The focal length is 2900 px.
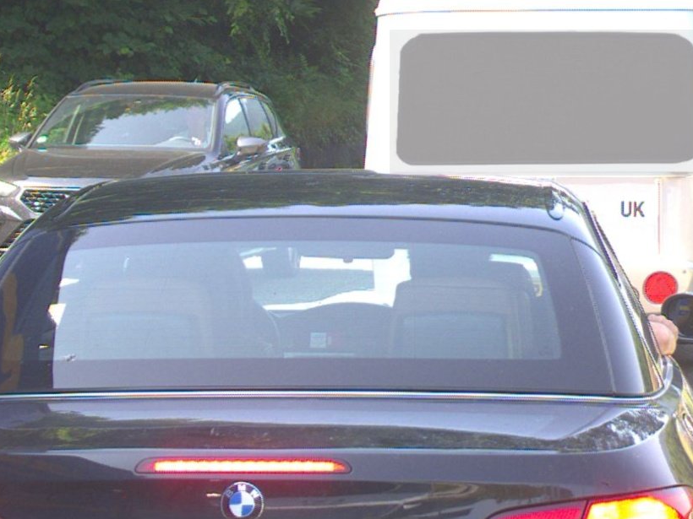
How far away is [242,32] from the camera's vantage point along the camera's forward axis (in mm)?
39458

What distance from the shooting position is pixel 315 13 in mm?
37767

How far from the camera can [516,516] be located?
4744 millimetres

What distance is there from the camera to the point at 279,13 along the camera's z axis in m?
37.2

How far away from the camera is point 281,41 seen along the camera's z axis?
128 ft

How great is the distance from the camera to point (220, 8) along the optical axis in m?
36.6

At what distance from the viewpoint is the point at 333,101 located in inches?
1605

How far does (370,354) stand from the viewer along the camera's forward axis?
7458mm
